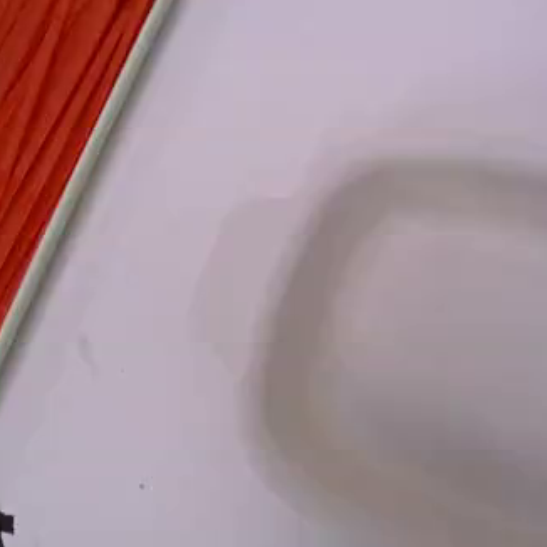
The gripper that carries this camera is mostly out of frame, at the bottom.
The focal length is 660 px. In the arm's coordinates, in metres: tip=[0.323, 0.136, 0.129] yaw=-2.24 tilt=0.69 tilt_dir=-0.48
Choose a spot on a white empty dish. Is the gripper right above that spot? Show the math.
White empty dish: pixel (514, 348)
Going straight down, the gripper lands at: (387, 478)
Gap right in the image ~ 0.051 m
Gap up in the image ~ 0.049 m
Image right, in the arm's axes = (cos(yaw), sin(yaw)) = (cos(-2.24), sin(-2.24)) = (-0.620, -0.784)
Image up, in the arm's axes = (-sin(yaw), cos(yaw)) = (0.784, -0.620)
Move = gap right * image right + gap up * image up = 0.051 * (-0.620, -0.784) + 0.049 * (0.784, -0.620) = (0.007, -0.070) m
Goal = tip + move = (0.323, 0.136) + (0.007, -0.070) = (0.330, 0.066) m
Length of the move = sqrt(0.007**2 + (-0.070)**2) = 0.070 m
Lined up (within 0.02 m)? 0.070 >= 0.02, so no
